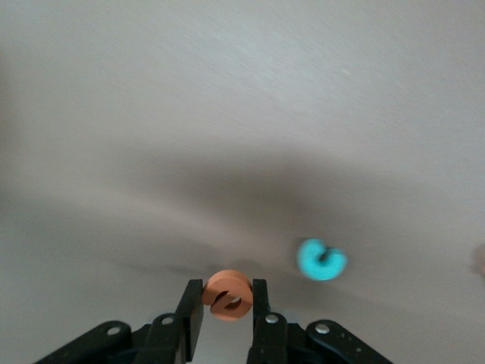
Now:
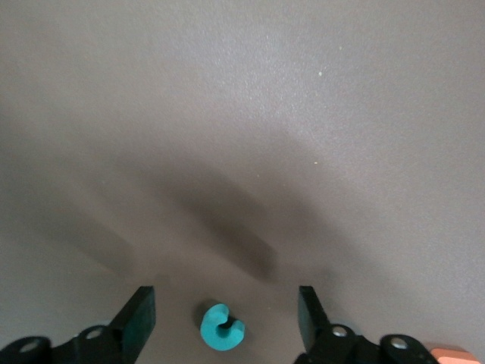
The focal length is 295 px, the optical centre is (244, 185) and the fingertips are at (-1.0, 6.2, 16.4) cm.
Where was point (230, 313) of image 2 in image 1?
[325, 244]
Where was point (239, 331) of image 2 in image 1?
[339, 255]
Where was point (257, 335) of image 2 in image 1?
[358, 256]
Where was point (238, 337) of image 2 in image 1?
[341, 262]
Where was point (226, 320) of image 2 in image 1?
[323, 251]
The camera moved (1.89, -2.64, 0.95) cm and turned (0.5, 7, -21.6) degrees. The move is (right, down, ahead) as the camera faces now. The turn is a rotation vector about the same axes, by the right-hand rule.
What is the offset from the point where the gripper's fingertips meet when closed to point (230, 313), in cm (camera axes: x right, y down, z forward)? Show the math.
Match in image 1: (325, 244)
Lens distortion: small
With the camera's turn undone = (325, 244) rotated by (-0.5, -7, 21.6) degrees = (261, 264)
Disparity in y = 264 - 313 = -49 px
Pixels from centre = 264 - 185 = 79 px
Depth = (focal length * move down - pixels from centre * move ahead) / disparity = (295 * (-2.64) - 79 * 0.95) / (-49) = (-778.8 - 75.05) / (-49) = -853.85 / (-49) = 17.4 cm
Right of the camera = (x - centre x) * depth / focal length = (230 - 244) * 17.4 / 295 = -0.8 cm
Down from the camera = (y - centre y) * depth / focal length = (313 - 185) * 17.4 / 295 = 7.5 cm
Offset = (right, down, depth) - fingertips = (-0.8, 7.5, 17.4) - (-1.0, 6.2, 16.4) = (0.2, 1.3, 1.0) cm
Between the fingers? maybe
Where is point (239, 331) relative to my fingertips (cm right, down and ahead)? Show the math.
Match in image 1: (339, 255)
Lens distortion: small
With the camera's turn undone = (339, 255) rotated by (-0.5, -7, 21.6) degrees = (270, 279)
Disparity in y = 279 - 331 = -52 px
Pixels from centre = 279 - 185 = 94 px
Depth = (focal length * move down - pixels from centre * move ahead) / disparity = (295 * (-2.64) - 94 * 0.95) / (-52) = (-778.8 - 89.3) / (-52) = -868.1 / (-52) = 16.7 cm
Right of the camera = (x - centre x) * depth / focal length = (239 - 244) * 16.7 / 295 = -0.3 cm
Down from the camera = (y - centre y) * depth / focal length = (331 - 185) * 16.7 / 295 = 8.3 cm
Offset = (right, down, depth) - fingertips = (-0.3, 8.3, 16.7) - (-1.0, 6.2, 16.4) = (0.7, 2.1, 0.3) cm
Between the fingers? no
